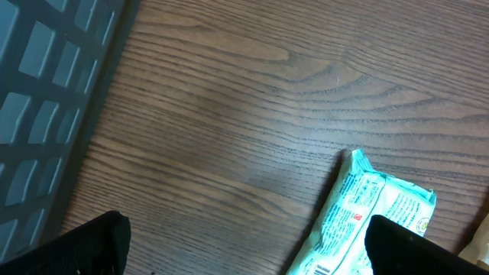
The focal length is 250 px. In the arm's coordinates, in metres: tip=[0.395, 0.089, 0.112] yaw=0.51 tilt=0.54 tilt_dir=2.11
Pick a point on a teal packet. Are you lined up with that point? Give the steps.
Teal packet: at (369, 193)
Where the gripper would land: (246, 188)
Error right in the picture ~ 0.091 m
Error up in the picture ~ 0.001 m
Picture right, in the arm's axes = (cos(yaw), sin(yaw)) = (cos(0.51), sin(0.51)) = (0.873, 0.488)
Picture up, in the arm's axes = (-sin(yaw), cos(yaw)) = (-0.488, 0.873)
Move = error right * picture right + error up * picture up = 0.091 * (0.873, 0.488) + 0.001 * (-0.488, 0.873) = (0.079, 0.045) m
Target = tip + move = (0.395, 0.089) + (0.079, 0.045) = (0.474, 0.134) m
Distance to move = sqrt(0.079**2 + 0.045**2) = 0.091 m
Lined up (within 0.02 m)? 0.091 >= 0.02, so no
